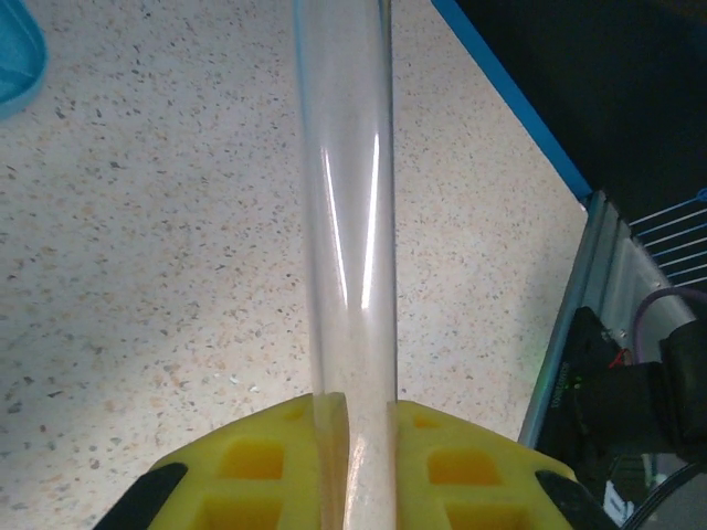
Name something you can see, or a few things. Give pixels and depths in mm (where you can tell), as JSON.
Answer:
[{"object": "worktop", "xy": [133, 220], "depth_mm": 198}, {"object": "clear tube", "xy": [349, 220]}]

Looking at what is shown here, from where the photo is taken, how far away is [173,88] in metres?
0.23

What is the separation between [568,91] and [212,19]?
41.1 centimetres

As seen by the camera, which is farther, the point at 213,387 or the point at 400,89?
the point at 400,89

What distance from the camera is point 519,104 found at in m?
0.52

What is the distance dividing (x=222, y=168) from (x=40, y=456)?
0.500 feet

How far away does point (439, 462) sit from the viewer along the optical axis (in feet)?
0.22

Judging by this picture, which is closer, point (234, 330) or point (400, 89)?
point (234, 330)

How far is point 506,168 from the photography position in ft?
1.37

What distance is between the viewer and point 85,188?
19.1 cm

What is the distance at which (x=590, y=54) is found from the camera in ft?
1.52

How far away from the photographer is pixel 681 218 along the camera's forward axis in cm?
51.3

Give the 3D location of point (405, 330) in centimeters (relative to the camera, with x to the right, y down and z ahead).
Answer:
(3.3, 4.2, 27.1)

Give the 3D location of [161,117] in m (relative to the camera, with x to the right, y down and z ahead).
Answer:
(-0.100, -0.077, 0.224)

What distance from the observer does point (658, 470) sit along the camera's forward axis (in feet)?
1.27

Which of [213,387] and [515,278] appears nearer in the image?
[213,387]

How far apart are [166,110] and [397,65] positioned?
21.7 centimetres

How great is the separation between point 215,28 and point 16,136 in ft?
0.45
